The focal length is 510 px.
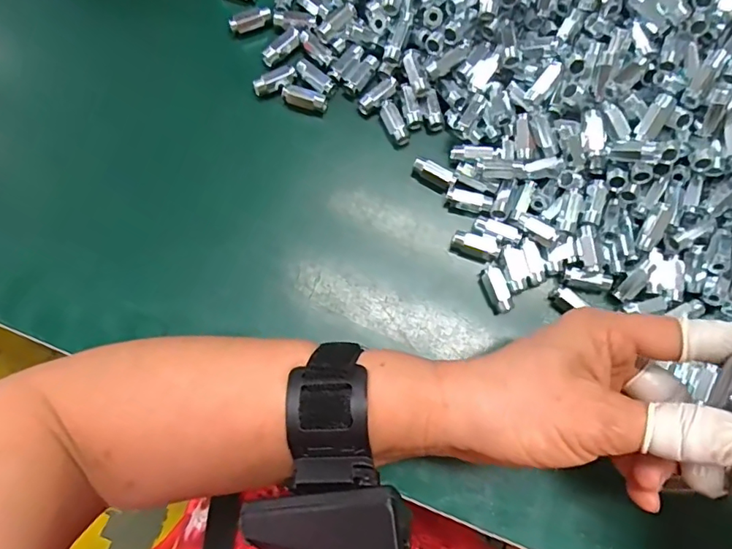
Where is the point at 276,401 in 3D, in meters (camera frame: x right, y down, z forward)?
(-0.039, 0.055, 0.221)

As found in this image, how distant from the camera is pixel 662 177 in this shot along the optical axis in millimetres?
295

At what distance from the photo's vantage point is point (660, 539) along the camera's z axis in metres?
0.269

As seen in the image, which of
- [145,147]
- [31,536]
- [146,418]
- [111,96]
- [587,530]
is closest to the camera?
[31,536]

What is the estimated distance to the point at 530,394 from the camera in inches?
7.97

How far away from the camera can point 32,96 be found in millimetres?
380

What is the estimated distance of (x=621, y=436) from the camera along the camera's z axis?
197 millimetres

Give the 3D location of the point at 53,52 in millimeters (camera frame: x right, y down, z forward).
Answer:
(-243, -172, 399)

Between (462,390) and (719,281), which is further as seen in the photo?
(719,281)

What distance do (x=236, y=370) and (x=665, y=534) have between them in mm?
238

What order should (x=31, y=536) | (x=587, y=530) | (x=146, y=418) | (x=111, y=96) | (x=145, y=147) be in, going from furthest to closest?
(x=145, y=147) > (x=111, y=96) > (x=587, y=530) > (x=146, y=418) > (x=31, y=536)

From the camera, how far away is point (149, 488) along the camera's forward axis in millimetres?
229

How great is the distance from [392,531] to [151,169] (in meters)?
0.469

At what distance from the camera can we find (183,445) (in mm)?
224

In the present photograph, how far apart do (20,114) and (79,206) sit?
0.118 metres

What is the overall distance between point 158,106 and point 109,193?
4.12 inches

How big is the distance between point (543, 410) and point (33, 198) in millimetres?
409

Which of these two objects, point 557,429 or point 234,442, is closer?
point 557,429

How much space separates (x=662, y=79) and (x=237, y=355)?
277 millimetres

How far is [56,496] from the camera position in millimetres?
205

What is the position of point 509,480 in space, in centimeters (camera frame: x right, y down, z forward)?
(7.7, 11.0, 27.5)

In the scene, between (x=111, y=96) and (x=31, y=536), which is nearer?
(x=31, y=536)

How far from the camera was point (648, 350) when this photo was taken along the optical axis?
21.3 centimetres
